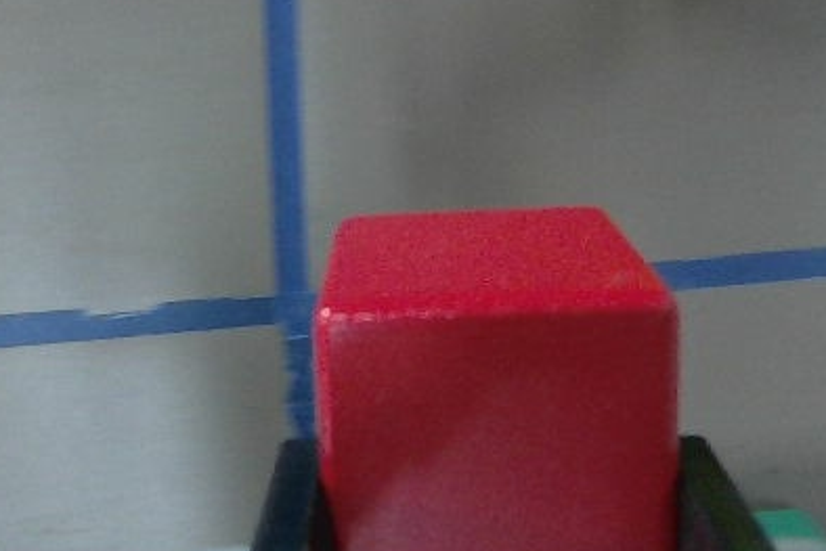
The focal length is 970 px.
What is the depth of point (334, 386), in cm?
13.7
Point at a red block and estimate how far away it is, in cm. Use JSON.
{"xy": [500, 346], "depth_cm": 13.4}
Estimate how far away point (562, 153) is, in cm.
30.6
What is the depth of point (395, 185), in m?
0.301
